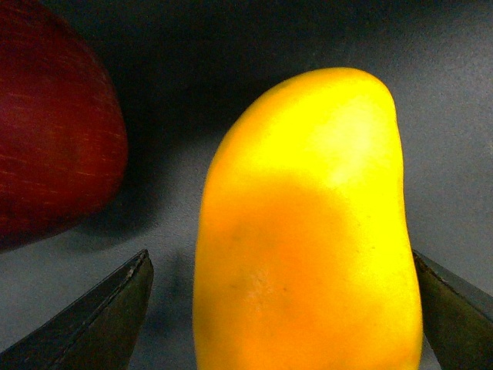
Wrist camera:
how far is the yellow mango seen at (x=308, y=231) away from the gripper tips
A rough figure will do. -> 3 centimeters
